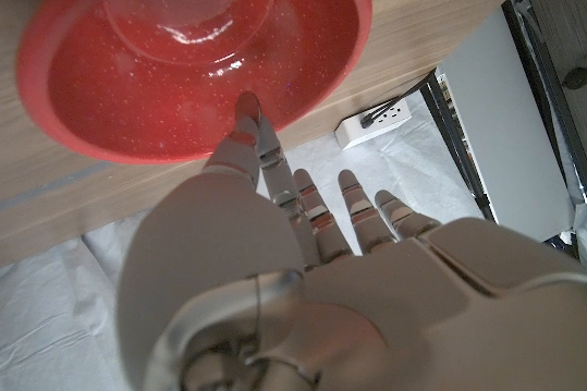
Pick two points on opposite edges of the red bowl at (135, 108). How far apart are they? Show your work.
Real size ≈ 15.7 cm
Edge pixels: (17, 81), (341, 81)
Apparent size = 341 - 17 = 324 px
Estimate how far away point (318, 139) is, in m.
0.562
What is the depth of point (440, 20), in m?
0.268
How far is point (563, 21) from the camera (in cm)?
132.0
